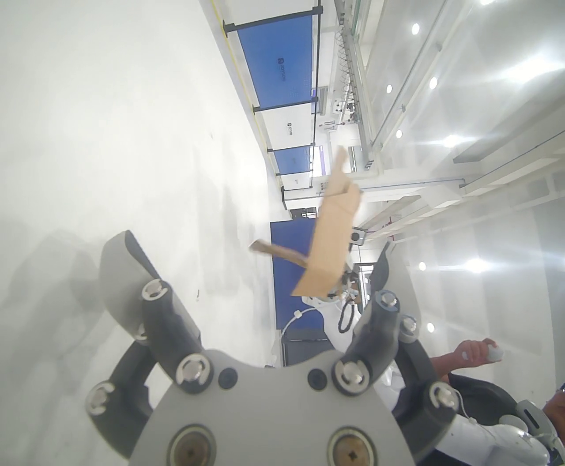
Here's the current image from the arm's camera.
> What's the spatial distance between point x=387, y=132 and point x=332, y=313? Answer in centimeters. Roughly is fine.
About 613 centimeters.
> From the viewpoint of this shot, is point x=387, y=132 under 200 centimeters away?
No
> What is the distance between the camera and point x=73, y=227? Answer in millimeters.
101 millimeters.
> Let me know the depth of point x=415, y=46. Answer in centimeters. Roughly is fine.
Depth: 385 centimeters.
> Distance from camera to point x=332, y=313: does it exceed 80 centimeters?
No
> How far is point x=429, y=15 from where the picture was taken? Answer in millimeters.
I'd estimate 3341 millimeters.
